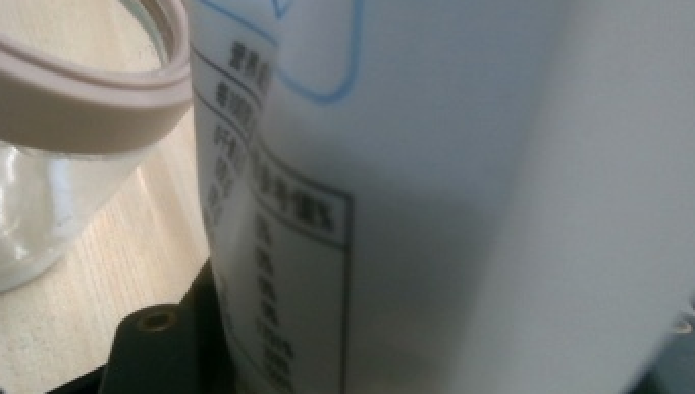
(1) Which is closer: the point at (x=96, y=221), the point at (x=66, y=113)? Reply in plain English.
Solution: The point at (x=66, y=113) is in front.
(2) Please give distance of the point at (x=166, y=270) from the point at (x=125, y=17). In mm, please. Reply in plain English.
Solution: Close to 158 millimetres.
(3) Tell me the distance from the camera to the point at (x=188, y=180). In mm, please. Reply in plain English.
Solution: The depth is 217 millimetres.
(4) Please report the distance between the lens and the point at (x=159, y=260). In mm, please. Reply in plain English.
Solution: Close to 180 millimetres.
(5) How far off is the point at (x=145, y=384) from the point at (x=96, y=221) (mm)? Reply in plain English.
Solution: Looks like 131 millimetres.
